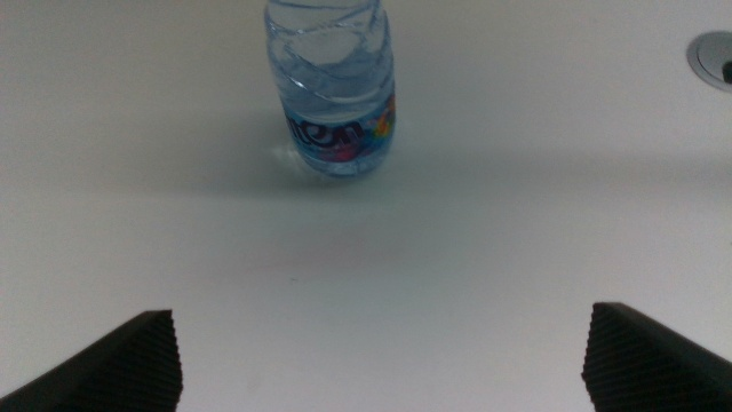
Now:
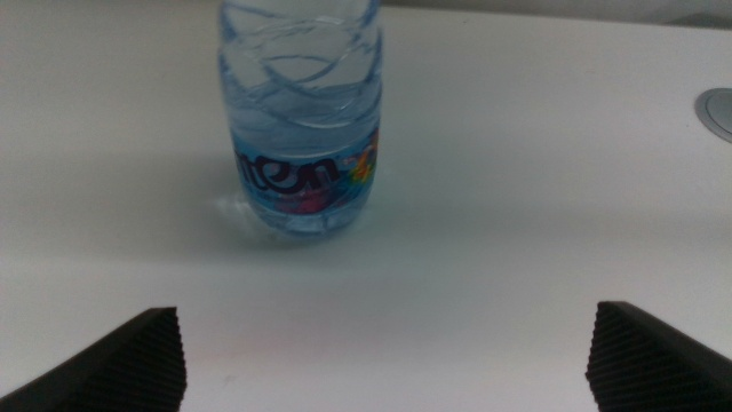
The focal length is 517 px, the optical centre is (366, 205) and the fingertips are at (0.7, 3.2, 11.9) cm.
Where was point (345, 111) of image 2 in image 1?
[365, 87]
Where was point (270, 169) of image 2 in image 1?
[312, 130]
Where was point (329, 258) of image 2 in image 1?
[361, 194]
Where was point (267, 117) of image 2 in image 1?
[306, 93]
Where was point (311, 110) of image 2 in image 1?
[338, 87]
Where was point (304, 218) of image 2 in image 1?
[340, 164]
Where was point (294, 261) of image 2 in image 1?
[334, 196]
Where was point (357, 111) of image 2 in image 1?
[374, 86]
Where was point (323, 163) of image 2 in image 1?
[350, 125]
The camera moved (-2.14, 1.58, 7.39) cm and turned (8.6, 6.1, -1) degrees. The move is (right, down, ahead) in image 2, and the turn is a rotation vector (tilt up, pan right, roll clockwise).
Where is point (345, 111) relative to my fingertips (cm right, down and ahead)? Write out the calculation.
Match in image 1: (365, 87)
Lens distortion: small
Corrected for the turn = (365, 87) rotated by (-8.6, -6.1, 1) degrees = (312, 166)
Parallax in y = 166 − 111 = 55 px
Pixels from centre = 166 − 205 = -39 px
Depth = (focal length × move down − pixels from centre × move ahead) ÷ parallax = (517 × 1.58 − (-39) × 7.39) ÷ 55 = (816.86 − (-288.21)) ÷ 55 = 1105.07 ÷ 55 = 20.1 cm
Right of the camera = (x − centre x) × depth ÷ focal length = (345 − 366) × 20.1 ÷ 517 = -0.8 cm
Down from the camera = (y − centre y) × depth ÷ focal length = (111 − 205) × 20.1 ÷ 517 = -3.7 cm
From the fingertips = (right, down, depth) − fingertips = (-0.8, -3.7, 20.1) − (0.7, 3.2, 11.9) = (-1.5, -6.9, 8.2) cm
Is that point where the fingertips would close? no
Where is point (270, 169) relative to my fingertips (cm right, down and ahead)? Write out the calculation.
Match in image 1: (312, 130)
Lens distortion: small
Corrected for the turn = (312, 130) rotated by (-8.6, -6.1, 1) degrees = (257, 206)
Parallax in y = 206 − 169 = 37 px
Pixels from centre = 206 − 205 = 1 px
Depth = (focal length × move down − pixels from centre × move ahead) ÷ parallax = (517 × 1.58 − 1 × 7.39) ÷ 37 = (816.86 − 7.39) ÷ 37 = 809.47 ÷ 37 = 21.9 cm
Right of the camera = (x − centre x) × depth ÷ focal length = (270 − 366) × 21.9 ÷ 517 = -4.1 cm
Down from the camera = (y − centre y) × depth ÷ focal length = (169 − 205) × 21.9 ÷ 517 = -1.5 cm
From the fingertips = (right, down, depth) − fingertips = (-4.1, -1.5, 21.9) − (0.7, 3.2, 11.9) = (-4.8, -4.7, 10.0) cm
Is that point where the fingertips would close? no
